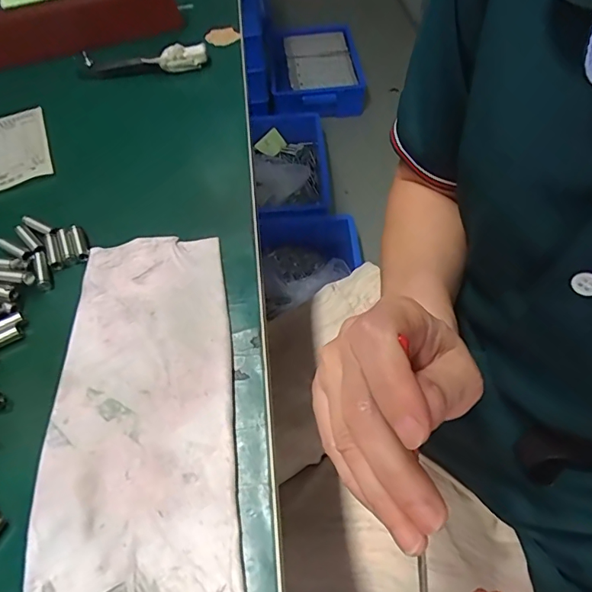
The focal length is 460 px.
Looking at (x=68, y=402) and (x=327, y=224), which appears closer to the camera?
(x=68, y=402)

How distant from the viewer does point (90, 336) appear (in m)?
0.244

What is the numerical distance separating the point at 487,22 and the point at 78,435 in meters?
0.264

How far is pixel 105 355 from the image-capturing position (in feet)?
0.777

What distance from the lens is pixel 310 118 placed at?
141.1cm

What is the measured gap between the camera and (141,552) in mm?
187

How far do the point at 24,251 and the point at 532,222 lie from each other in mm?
273

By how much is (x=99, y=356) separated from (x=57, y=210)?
0.175 m

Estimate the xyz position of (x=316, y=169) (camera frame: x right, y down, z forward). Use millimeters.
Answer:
(62, -375, 1382)

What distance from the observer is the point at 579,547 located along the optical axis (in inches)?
11.13

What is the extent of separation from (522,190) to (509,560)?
25.2 cm

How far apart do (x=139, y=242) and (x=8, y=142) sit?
15.9cm

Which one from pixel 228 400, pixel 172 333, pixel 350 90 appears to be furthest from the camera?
pixel 350 90

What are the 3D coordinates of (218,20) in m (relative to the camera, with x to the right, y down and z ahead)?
(-0.082, -0.290, 0.490)

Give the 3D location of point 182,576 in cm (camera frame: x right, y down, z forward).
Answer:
(-4.4, 11.0, 18.2)

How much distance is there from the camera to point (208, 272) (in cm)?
26.1

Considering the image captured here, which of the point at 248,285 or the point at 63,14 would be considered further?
the point at 63,14

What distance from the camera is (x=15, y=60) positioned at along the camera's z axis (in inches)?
15.24

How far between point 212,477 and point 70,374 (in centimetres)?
9.0

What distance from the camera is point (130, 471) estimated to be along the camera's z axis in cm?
20.5

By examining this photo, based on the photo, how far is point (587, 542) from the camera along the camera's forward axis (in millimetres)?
281

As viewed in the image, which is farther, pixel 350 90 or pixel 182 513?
pixel 350 90

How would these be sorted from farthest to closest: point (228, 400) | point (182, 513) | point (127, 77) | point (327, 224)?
point (327, 224) → point (127, 77) → point (228, 400) → point (182, 513)
